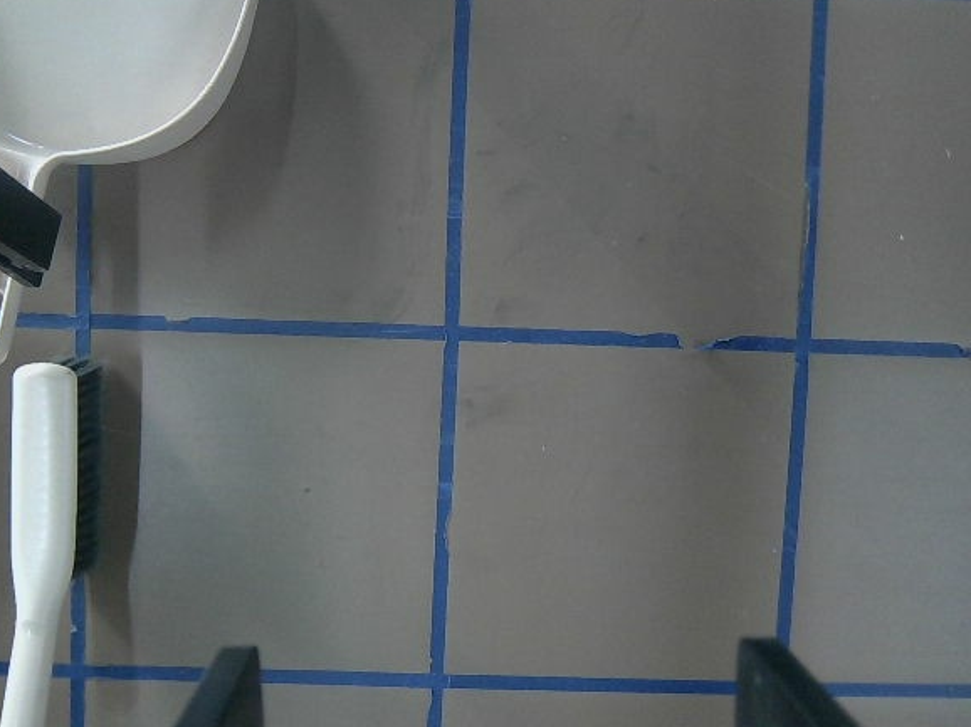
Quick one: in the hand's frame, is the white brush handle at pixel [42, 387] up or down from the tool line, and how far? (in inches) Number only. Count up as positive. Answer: 1.0
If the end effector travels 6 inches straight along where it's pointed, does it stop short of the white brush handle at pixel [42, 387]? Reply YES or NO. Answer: YES
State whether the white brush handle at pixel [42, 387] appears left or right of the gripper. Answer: left
